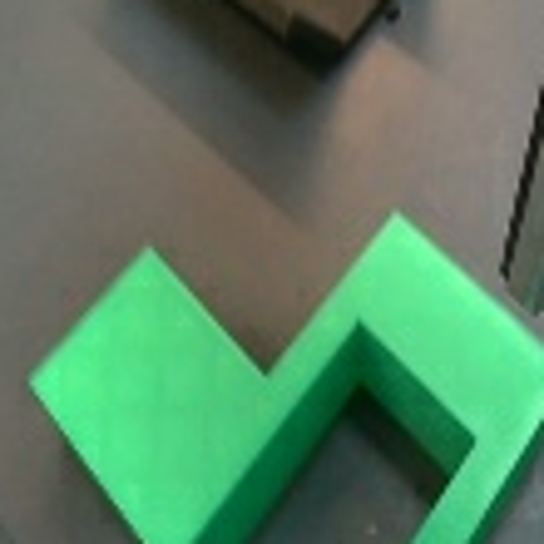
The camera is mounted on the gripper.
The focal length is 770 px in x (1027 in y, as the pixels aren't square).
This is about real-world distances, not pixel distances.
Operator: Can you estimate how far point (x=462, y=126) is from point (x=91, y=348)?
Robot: 14.3 centimeters
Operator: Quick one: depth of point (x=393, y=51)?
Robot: 29.5 centimeters
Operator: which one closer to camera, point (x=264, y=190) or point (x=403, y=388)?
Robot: point (x=403, y=388)
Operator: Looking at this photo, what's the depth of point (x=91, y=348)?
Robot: 22.2 centimeters
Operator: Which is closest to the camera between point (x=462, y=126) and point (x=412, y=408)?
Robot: point (x=412, y=408)
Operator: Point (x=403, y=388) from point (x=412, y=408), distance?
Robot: 0.7 centimeters
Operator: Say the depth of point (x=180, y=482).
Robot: 20.3 centimeters
